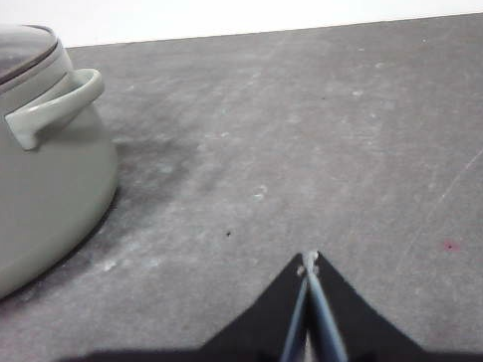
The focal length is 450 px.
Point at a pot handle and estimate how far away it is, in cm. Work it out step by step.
Location: (49, 108)
Edges: (15, 135), (101, 76)
Size in the image = sqrt((101 - 15)^2 + (135 - 76)^2) = 104 px
Actual size: about 6.4 cm
Distance = focal length * actual size / size in the image = 450 * 6.4 / 104 = 27.7 cm
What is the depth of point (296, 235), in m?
0.327
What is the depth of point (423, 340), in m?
0.241
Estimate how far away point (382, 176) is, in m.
0.371
